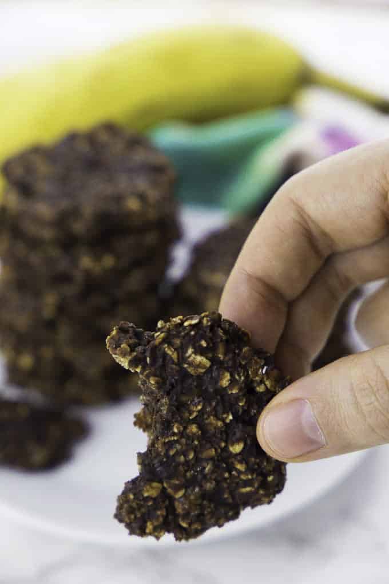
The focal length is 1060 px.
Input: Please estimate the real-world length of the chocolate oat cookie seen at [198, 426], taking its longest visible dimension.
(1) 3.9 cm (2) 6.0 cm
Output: (2) 6.0 cm
